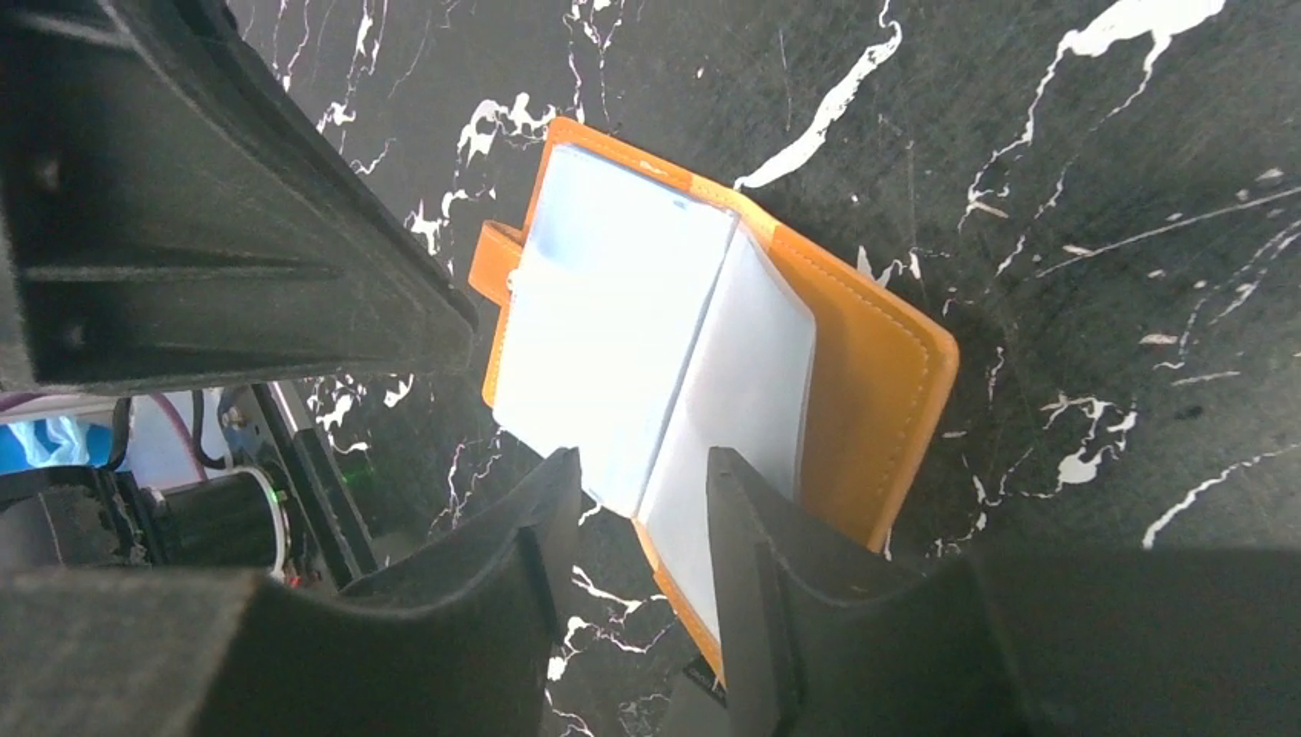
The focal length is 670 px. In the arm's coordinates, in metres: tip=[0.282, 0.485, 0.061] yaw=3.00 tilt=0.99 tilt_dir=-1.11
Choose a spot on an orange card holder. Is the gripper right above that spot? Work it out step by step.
Orange card holder: at (882, 352)
Spot straight below the gripper: (742, 432)
Error right in the picture ≈ 0.042 m
Error up in the picture ≈ 0.024 m
Picture right, in the arm's axes = (cos(yaw), sin(yaw)) = (cos(3.00), sin(3.00)) = (-0.990, 0.141)
Picture up, in the arm's axes = (-sin(yaw), cos(yaw)) = (-0.141, -0.990)
Move = error right × picture right + error up × picture up = 0.042 × (-0.990, 0.141) + 0.024 × (-0.141, -0.990) = (-0.045, -0.018) m
Goal = tip + move = (0.282, 0.485) + (-0.045, -0.018) = (0.237, 0.467) m
Distance to move = √((-0.045)² + (-0.018)²) = 0.048 m
Lined up (within 0.02 m)? 0.048 ≥ 0.02, so no
